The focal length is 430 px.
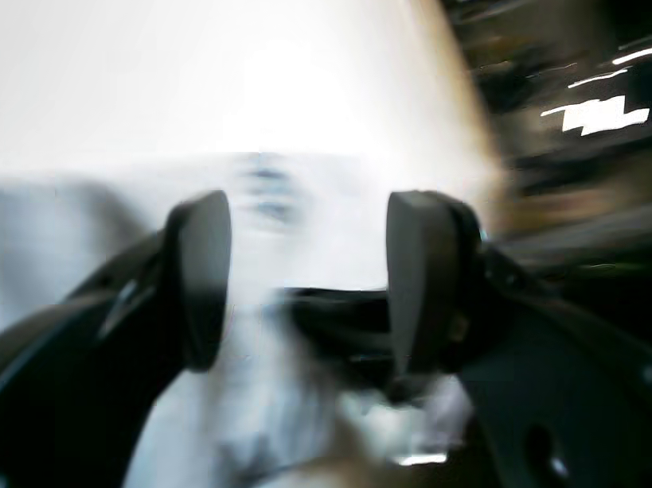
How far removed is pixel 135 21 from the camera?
0.829 feet

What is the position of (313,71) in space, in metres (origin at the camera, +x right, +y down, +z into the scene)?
(-0.013, -0.167, 0.416)

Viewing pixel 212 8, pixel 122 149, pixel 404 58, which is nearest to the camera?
pixel 122 149

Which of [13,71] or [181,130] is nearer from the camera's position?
[13,71]

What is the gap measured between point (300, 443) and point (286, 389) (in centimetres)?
3.2

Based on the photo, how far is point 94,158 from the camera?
0.205 m

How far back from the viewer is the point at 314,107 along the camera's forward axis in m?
0.397

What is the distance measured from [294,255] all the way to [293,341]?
2.39 inches

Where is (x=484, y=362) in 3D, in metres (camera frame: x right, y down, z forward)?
(0.031, 0.023, 0.086)

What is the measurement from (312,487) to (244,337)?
97 millimetres

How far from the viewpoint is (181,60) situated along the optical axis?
27.4 centimetres

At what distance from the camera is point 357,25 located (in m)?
0.552

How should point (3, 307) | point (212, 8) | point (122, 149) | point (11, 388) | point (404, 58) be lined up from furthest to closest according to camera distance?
point (404, 58)
point (212, 8)
point (122, 149)
point (3, 307)
point (11, 388)

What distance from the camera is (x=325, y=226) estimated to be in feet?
1.139

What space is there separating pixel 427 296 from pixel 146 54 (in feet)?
0.786

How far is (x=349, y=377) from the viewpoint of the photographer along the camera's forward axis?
30.9cm

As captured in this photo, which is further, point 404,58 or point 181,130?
point 404,58

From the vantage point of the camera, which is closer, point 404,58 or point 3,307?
point 3,307

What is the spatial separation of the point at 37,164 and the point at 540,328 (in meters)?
0.199

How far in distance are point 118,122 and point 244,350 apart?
0.457 ft

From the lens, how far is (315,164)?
14.35 inches

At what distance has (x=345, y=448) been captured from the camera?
28.5cm

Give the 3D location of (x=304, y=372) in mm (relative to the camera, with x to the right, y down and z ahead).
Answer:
(-14, 82, 276)
